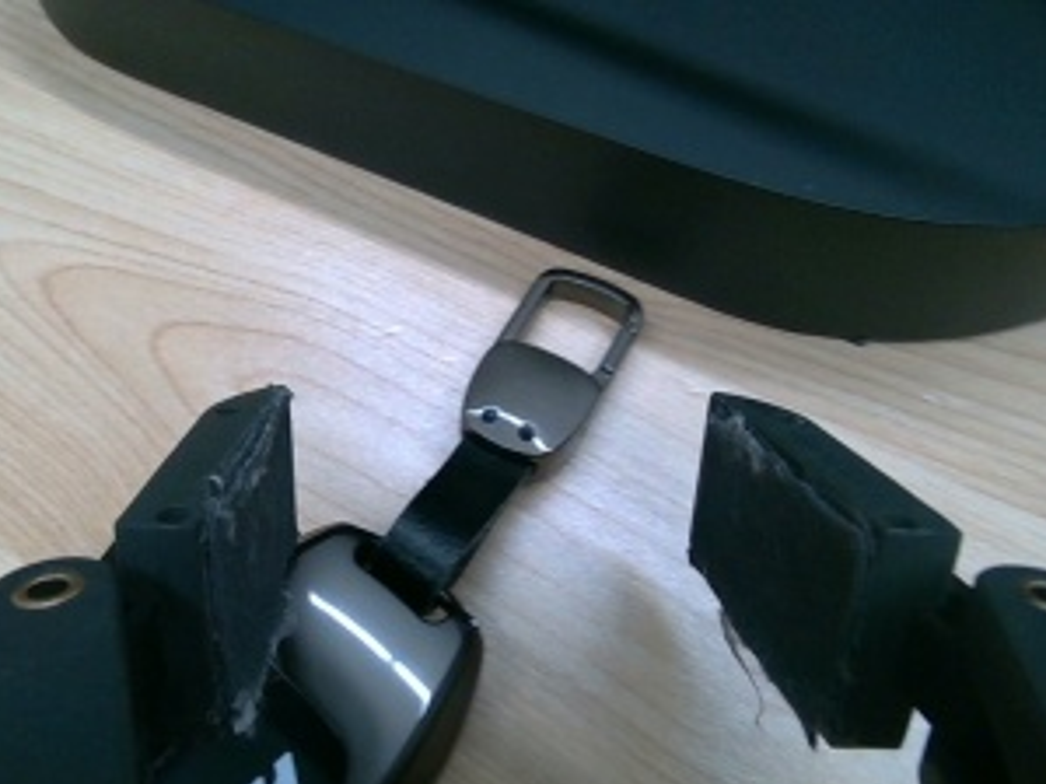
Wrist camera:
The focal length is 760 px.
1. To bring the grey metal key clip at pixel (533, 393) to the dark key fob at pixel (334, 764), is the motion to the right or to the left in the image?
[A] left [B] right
A
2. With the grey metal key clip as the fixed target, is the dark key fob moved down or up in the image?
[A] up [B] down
A
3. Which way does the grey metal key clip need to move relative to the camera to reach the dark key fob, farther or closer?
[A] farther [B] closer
B
